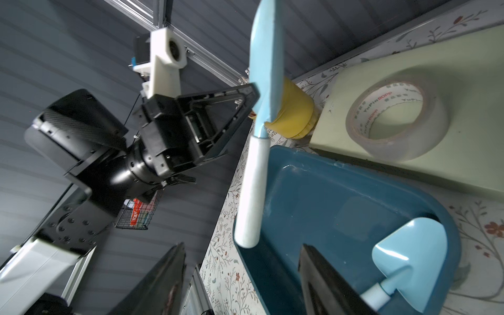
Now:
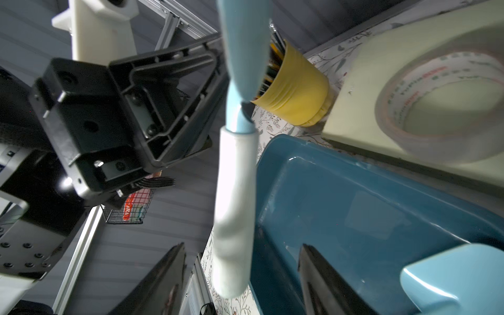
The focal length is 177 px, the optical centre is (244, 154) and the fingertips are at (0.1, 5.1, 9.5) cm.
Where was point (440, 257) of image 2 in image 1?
[398, 231]
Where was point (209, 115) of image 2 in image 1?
[235, 131]
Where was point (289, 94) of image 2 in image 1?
[282, 113]
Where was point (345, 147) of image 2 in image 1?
[327, 154]
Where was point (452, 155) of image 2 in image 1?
[400, 153]
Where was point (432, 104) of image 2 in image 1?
[388, 119]
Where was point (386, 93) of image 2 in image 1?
[353, 111]
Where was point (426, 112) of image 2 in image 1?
[384, 125]
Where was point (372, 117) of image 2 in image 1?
[344, 129]
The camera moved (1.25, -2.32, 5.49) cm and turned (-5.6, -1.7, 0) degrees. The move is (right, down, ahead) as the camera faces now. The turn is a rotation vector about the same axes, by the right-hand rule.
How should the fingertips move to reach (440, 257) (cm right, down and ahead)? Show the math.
In image 1: (398, 231)
Lens distortion: small
Without the rotation = (398, 231) rotated by (5.6, 1.7, 0) degrees = (401, 213)
Shift in y = 213 - 257 = -44 px
Pixels from centre = 213 - 154 = 59 px
Depth = (focal length · move down - pixels from centre · move ahead) / shift = (177 · (-2.32) - 59 · 5.49) / (-44) = (-410.64 - 323.91) / (-44) = -734.55 / (-44) = 16.7 cm
Right of the camera ≈ 18.6 cm
Down from the camera ≈ 9.1 cm
From the fingertips = (right, down, depth) - fingertips = (18.6, 9.1, 16.7) - (0.1, 5.1, 9.5) = (18.5, 4.0, 7.2) cm
Would the fingertips close on that exact spot? no
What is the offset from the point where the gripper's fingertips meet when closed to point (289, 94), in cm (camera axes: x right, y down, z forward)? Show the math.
In image 1: (282, 113)
Lens distortion: small
Without the rotation = (282, 113) rotated by (5.6, 1.7, 0) degrees = (289, 94)
Shift in x = 289 - 289 = 0 px, too small to triangulate
Estimated depth ≈ 30.3 cm
Right of the camera ≈ 7.7 cm
Down from the camera ≈ -9.6 cm
From the fingertips = (right, down, depth) - fingertips = (7.7, -9.6, 30.3) - (0.1, 5.1, 9.5) = (7.6, -14.7, 20.8) cm
Would the fingertips close on that exact spot? no
